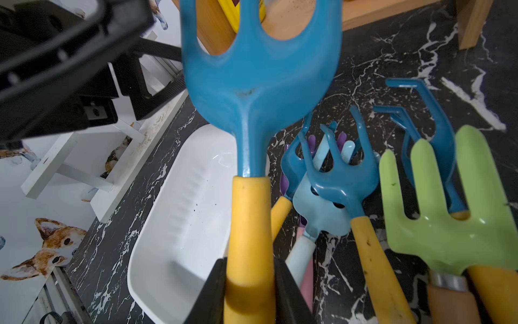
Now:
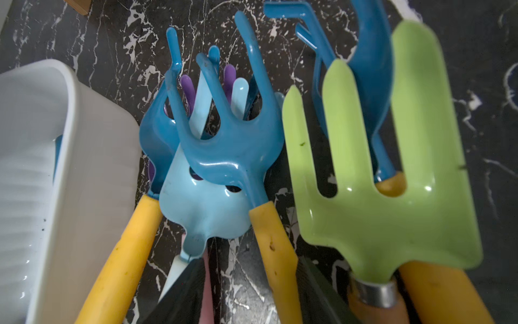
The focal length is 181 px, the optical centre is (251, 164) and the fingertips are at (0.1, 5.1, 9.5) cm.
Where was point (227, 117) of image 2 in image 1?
[339, 161]
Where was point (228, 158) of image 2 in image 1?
[337, 185]
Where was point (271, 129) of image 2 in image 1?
[369, 172]
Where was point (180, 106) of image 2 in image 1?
[308, 151]
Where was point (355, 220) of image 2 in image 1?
[433, 232]
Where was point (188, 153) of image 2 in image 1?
[311, 178]
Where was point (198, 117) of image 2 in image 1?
[317, 159]
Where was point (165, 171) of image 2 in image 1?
[296, 186]
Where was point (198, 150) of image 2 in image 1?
[317, 178]
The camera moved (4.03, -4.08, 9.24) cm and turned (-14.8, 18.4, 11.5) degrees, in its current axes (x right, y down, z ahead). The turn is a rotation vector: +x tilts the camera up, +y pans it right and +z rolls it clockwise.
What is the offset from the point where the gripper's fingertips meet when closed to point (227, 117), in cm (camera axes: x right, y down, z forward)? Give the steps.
In image 1: (339, 161)
Lens distortion: small
Without the rotation = (339, 161) rotated by (14.8, -18.4, -11.5) degrees = (271, 104)
Disparity in x = 271 − 227 = 44 px
Pixels from centre = 271 − 251 = 20 px
Depth = (focal length × move right − pixels from centre × move ahead) / disparity = (181 × 4.03 − 20 × 9.24) / 44 = (729.43 − 184.8) / 44 = 544.63 / 44 = 12.4 cm
Right of the camera ≈ -1.6 cm
Down from the camera ≈ -3.0 cm
Offset = (right, down, depth) − fingertips = (-1.6, -3.0, 12.4) − (0.1, 5.1, 9.5) = (-1.7, -8.1, 2.9) cm
Between the fingers? no
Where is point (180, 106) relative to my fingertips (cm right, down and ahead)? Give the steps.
In image 1: (308, 151)
Lens distortion: small
Without the rotation = (308, 151) rotated by (14.8, -18.4, -11.5) degrees = (241, 98)
Disparity in x = 241 − 180 = 61 px
Pixels from centre = 241 − 251 = -10 px
Depth = (focal length × move right − pixels from centre × move ahead) / disparity = (181 × 4.03 − (-10) × 9.24) / 61 = (729.43 − (-92.4)) / 61 = 821.83 / 61 = 13.5 cm
Right of the camera ≈ -5.3 cm
Down from the camera ≈ -4.0 cm
Offset = (right, down, depth) − fingertips = (-5.3, -4.0, 13.5) − (0.1, 5.1, 9.5) = (-5.4, -9.1, 4.0) cm
Between the fingers? no
